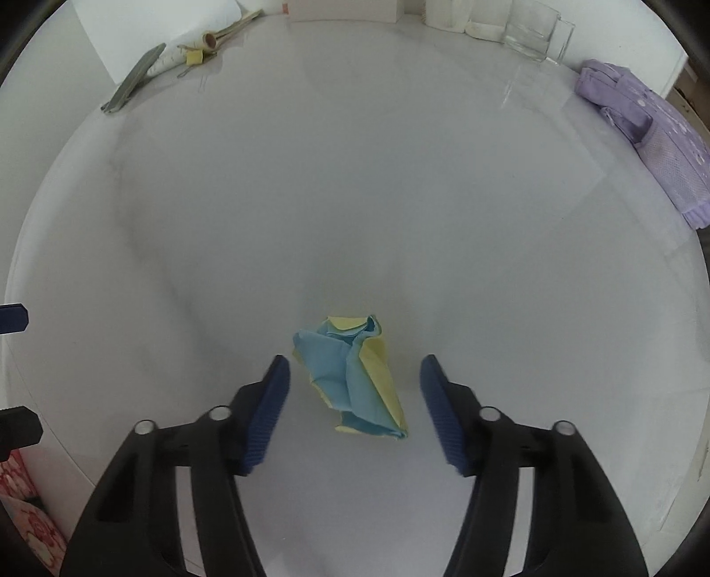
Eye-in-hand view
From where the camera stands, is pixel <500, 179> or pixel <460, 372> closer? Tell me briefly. Pixel <460, 372> sits closer.
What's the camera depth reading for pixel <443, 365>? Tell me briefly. Its depth is about 133 millimeters.
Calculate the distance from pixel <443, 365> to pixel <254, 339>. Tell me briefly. Somewhere around 101 millimeters.
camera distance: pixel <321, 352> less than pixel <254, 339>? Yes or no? yes
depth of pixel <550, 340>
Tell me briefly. 134 millimeters from the camera.
